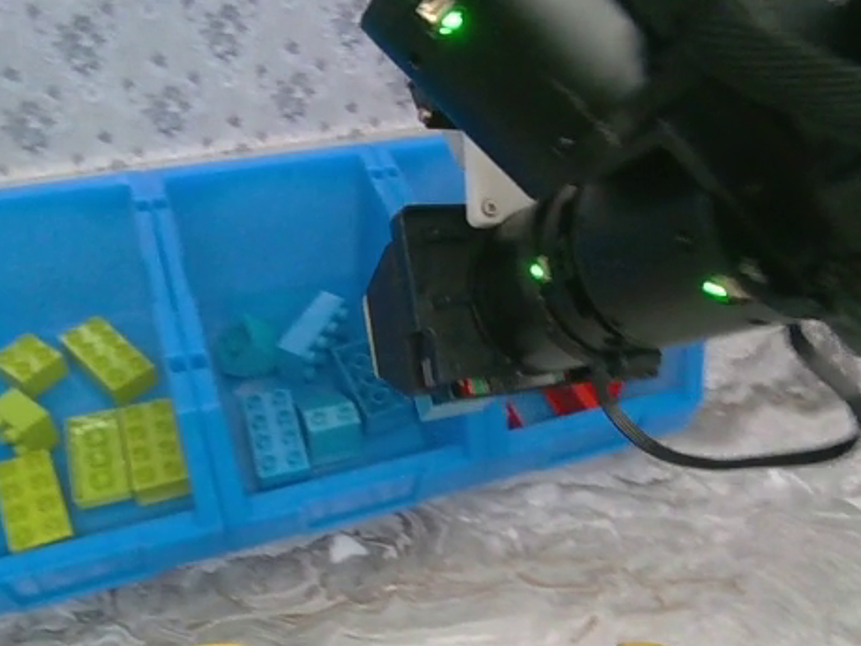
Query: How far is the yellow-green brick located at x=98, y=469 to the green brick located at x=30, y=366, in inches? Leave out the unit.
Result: 3.6
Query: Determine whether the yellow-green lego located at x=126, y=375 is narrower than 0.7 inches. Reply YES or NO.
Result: NO.
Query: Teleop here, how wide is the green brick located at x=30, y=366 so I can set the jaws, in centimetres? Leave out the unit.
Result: 3.5
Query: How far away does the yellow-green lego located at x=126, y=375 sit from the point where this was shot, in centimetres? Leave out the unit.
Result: 47.8
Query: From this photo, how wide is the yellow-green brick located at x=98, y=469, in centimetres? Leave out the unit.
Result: 3.2
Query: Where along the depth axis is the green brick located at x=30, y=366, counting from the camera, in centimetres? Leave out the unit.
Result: 47.3
